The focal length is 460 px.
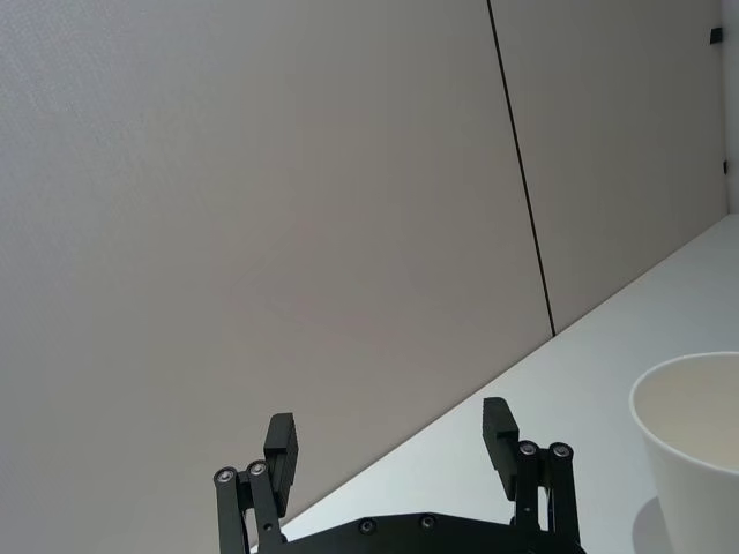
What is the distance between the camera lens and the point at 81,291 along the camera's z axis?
0.287 m

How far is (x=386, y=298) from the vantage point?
403mm

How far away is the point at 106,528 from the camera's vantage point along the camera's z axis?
0.307 metres

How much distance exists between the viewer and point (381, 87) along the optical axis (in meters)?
0.379

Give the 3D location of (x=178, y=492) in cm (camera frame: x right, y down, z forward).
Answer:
(-14.1, 16.2, 32.8)

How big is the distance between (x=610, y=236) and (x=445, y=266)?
0.252 metres

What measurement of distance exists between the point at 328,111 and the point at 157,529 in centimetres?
33.5

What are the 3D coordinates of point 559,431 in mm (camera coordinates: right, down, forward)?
(159, 136, 382)

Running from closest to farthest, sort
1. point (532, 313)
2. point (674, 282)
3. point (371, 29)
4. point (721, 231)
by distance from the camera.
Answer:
1. point (371, 29)
2. point (532, 313)
3. point (674, 282)
4. point (721, 231)

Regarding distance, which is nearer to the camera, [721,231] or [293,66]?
[293,66]

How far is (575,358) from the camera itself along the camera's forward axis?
0.470m

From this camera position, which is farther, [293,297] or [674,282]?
[674,282]

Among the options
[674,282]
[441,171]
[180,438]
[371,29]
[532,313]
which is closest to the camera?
[180,438]

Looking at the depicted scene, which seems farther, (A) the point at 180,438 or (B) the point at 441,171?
(B) the point at 441,171

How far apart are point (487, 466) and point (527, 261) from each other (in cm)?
21.8

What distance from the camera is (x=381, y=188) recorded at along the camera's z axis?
1.276 ft

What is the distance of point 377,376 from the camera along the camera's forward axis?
40.6 cm

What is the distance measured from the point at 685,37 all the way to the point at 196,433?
27.45 inches

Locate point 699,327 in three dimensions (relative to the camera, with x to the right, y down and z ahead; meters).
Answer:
(0.331, 0.058, 0.455)

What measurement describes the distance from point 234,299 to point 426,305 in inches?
6.97

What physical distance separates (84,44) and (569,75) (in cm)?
44.3

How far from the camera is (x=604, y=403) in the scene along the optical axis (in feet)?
1.303

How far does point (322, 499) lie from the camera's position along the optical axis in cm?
38.6
